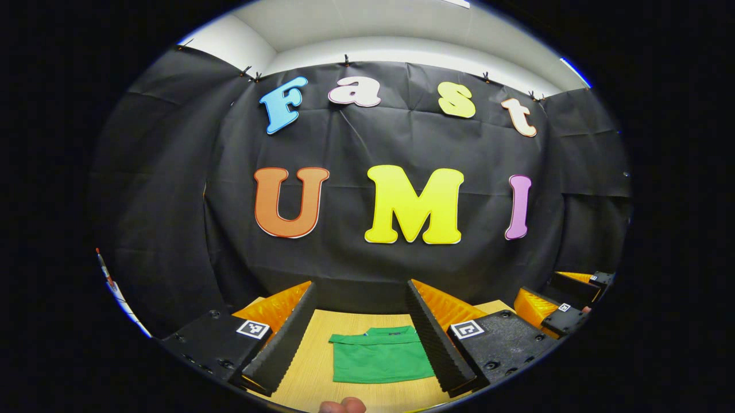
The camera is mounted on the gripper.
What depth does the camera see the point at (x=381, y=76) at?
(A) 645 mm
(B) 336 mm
(A) 645 mm
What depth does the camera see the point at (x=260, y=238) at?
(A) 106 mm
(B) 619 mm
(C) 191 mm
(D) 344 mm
(B) 619 mm
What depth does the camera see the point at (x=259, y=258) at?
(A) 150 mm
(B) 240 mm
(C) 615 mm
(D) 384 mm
(C) 615 mm
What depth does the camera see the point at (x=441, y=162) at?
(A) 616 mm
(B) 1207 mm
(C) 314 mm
(A) 616 mm
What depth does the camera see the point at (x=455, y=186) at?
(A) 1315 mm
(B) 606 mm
(B) 606 mm
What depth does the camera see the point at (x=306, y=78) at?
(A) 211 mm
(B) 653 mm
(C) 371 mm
(B) 653 mm
